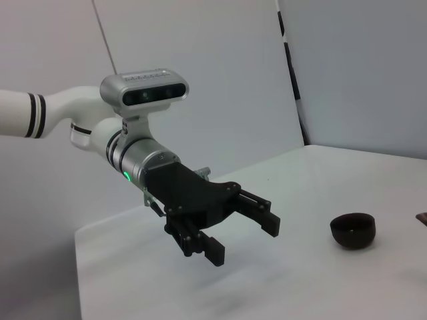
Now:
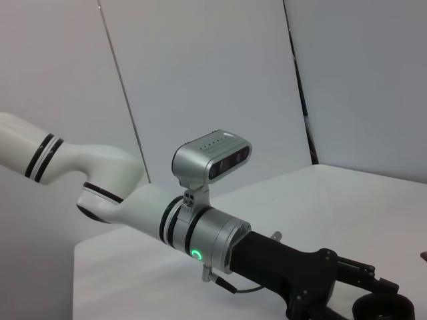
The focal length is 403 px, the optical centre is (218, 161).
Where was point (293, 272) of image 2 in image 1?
moved
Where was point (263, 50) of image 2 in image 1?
[254, 33]
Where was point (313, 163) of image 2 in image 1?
[305, 144]
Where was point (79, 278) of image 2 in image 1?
[82, 260]
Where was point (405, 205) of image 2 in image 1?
[396, 180]
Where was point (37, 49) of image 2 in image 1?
[29, 36]
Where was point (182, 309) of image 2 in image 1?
[186, 284]
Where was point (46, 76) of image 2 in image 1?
[39, 63]
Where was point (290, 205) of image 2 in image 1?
[285, 185]
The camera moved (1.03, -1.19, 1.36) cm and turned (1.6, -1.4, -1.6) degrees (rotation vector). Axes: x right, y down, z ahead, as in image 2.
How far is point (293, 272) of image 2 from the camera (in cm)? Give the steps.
In image 1: it moved, so can't triangulate
Depth by eye: about 36.5 cm
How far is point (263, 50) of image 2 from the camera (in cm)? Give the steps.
In image 1: (254, 33)
Lens distortion: small
With the camera's turn undone = (254, 33) rotated by (-1.6, 1.4, 1.6) degrees = (267, 46)
Disparity in x = 267 - 263 = 4 px, too small to triangulate
Depth by eye: about 91.2 cm
